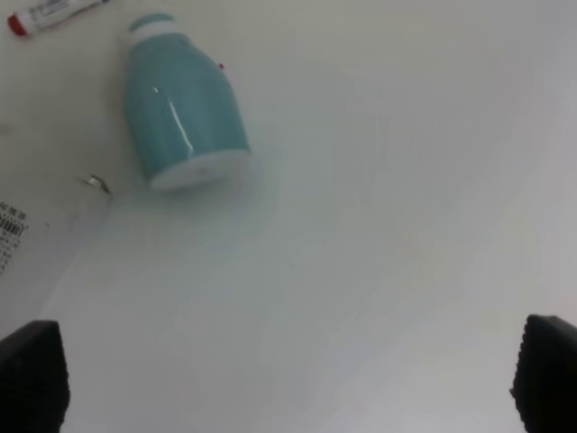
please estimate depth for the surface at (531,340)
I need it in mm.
about 117 mm
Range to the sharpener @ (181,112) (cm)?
about 28.5 cm
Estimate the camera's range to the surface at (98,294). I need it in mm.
about 352 mm
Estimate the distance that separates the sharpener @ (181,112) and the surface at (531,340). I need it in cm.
about 21.5 cm
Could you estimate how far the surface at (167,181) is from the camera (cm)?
about 30.8 cm
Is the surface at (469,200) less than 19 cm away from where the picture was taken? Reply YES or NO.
NO
